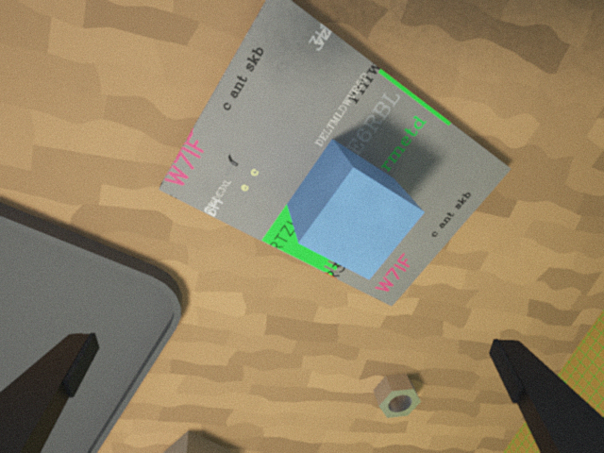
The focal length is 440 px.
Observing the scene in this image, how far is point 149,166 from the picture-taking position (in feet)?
0.86

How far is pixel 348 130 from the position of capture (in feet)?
0.86

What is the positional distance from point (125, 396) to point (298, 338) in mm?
134

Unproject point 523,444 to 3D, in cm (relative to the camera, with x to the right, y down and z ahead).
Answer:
(21.7, 21.4, 43.4)

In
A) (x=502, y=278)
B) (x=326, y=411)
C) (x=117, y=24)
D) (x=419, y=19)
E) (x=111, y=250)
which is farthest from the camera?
(x=326, y=411)

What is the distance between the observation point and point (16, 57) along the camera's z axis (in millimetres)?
225

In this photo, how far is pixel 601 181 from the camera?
12.51 inches

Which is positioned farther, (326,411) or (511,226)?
(326,411)

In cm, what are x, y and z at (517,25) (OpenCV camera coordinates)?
(12.6, -11.7, 25.7)

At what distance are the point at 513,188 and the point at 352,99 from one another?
0.14m

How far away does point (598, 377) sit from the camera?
0.37 m

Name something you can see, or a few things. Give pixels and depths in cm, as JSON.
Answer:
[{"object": "book", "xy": [293, 123], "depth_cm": 25.4}, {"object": "cube", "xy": [351, 210], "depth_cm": 23.0}, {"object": "nut", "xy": [394, 389], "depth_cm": 36.3}]

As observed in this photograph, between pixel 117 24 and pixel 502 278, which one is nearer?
pixel 117 24

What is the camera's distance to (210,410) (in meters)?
0.36

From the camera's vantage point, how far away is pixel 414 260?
1.027 ft

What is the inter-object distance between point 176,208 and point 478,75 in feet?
0.66

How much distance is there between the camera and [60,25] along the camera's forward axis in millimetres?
222

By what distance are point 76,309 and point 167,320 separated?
0.06 metres
